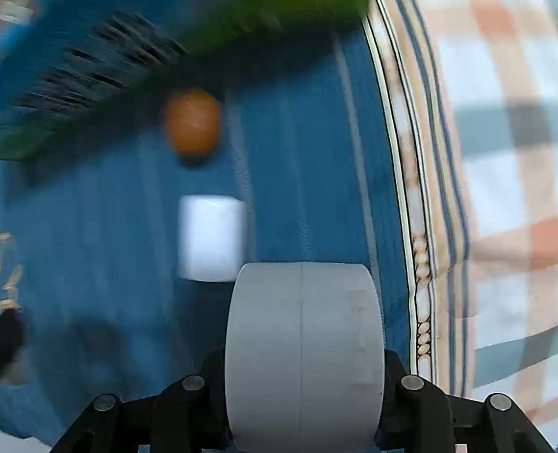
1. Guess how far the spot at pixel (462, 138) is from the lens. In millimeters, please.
Its depth is about 146 mm.
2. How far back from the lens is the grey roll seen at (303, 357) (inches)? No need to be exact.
I'd estimate 3 in.
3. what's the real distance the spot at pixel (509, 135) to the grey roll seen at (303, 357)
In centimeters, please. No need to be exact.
Estimated: 17 cm.
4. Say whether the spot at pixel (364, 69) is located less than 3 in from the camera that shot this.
No
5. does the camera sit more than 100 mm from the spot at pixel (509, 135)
Yes
